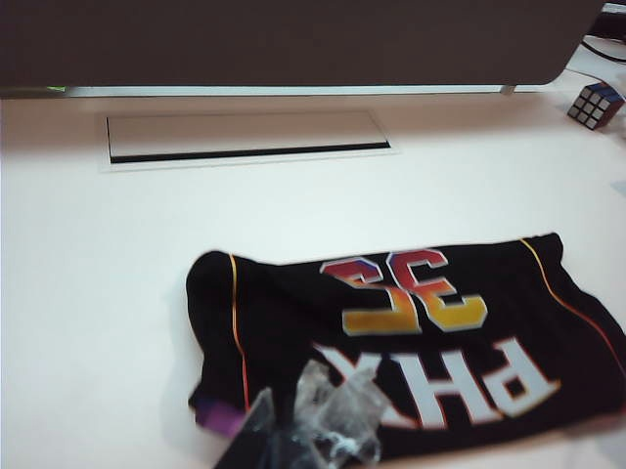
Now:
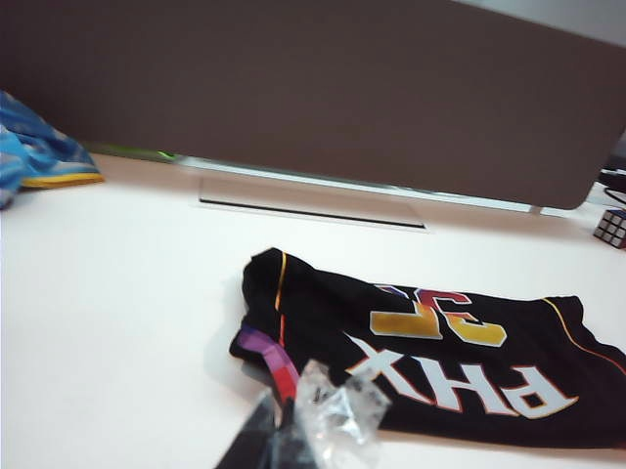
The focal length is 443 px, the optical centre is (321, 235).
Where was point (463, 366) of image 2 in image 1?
[444, 356]
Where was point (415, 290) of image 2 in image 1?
[387, 257]
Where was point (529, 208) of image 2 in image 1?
[501, 88]
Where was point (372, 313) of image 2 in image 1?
[343, 314]
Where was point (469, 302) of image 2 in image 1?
[446, 262]
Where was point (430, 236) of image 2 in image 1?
[397, 157]
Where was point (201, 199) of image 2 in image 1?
[111, 158]
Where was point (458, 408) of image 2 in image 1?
[443, 425]
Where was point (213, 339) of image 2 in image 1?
[167, 389]
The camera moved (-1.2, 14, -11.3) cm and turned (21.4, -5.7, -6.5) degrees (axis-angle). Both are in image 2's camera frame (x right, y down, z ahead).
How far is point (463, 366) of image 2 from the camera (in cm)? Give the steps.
Same point in image 1: (444, 356)
Lens distortion: small
With the camera's turn undone = (444, 356) rotated by (-21.4, 5.7, 6.5) degrees = (496, 595)
Parallax in y = 595 - 366 = 229 px
Pixels from centre = 595 - 235 = 360 px
Depth = (focal length · move down - pixels from centre · move ahead) / parallax = (443 · 14 - 360 · (-11.3)) / 229 = (6202 - (-4068)) / 229 = 10270 / 229 = 44.8 cm
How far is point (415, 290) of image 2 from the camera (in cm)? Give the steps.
Same point in image 1: (387, 257)
Lens distortion: small
With the camera's turn undone = (387, 257) rotated by (-21.4, 5.7, 6.5) degrees = (429, 448)
Parallax in y = 448 - 290 = 158 px
Pixels from centre = 448 - 235 = 213 px
Depth = (focal length · move down - pixels from centre · move ahead) / parallax = (443 · 14 - 213 · (-11.3)) / 158 = (6202 - (-2406.9)) / 158 = 8608.9 / 158 = 54.5 cm
